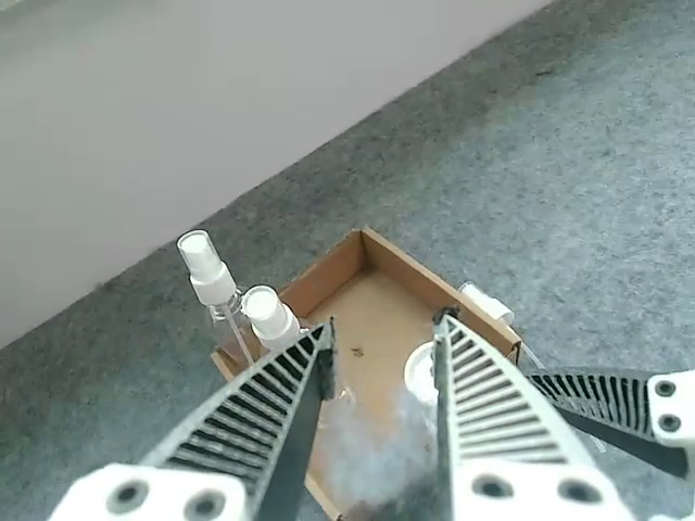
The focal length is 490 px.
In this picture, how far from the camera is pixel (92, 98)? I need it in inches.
15.1 in

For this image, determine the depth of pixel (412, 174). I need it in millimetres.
470 mm

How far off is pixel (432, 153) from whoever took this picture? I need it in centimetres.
48.0 cm

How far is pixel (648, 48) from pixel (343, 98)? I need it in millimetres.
312 mm

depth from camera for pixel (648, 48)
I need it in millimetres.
495 mm

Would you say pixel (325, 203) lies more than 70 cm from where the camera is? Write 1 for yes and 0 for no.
0

